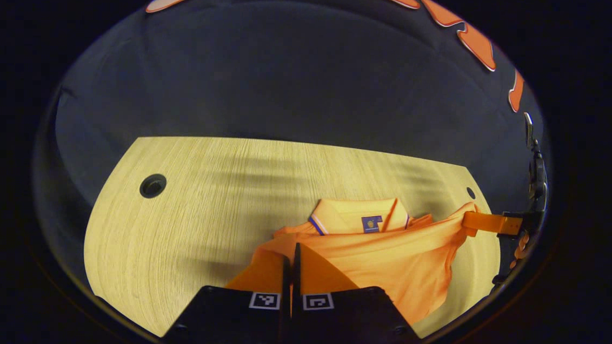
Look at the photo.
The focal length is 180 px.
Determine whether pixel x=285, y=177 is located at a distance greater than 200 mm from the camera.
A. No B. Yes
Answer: B
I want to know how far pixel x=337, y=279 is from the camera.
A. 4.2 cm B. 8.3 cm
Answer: B
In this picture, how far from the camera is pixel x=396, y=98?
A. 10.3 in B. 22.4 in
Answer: A
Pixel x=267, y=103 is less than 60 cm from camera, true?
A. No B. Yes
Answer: B
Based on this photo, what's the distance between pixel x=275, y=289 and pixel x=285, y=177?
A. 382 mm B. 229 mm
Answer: B
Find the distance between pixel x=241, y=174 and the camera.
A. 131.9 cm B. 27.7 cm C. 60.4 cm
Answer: B
